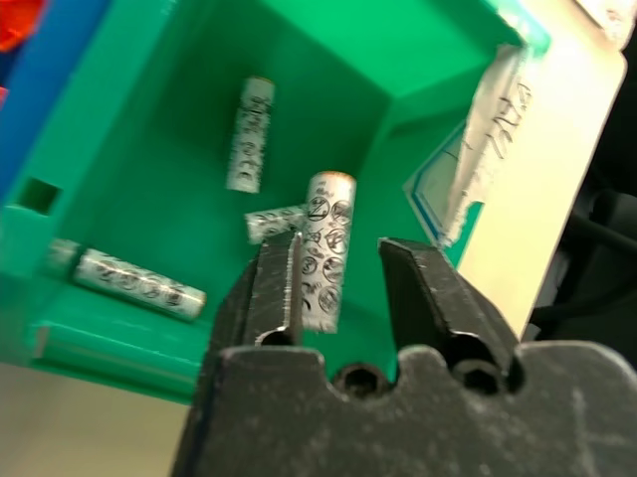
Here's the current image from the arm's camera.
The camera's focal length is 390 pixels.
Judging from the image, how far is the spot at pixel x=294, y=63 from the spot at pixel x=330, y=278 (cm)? 11.9cm
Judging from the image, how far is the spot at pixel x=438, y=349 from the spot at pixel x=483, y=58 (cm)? 13.6cm
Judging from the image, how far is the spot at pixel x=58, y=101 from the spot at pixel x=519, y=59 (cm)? 14.6cm
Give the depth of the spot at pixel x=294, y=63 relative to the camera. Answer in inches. 7.6in
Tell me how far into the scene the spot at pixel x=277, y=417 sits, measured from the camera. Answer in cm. 4.6cm
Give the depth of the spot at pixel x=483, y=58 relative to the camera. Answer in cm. 15.5cm
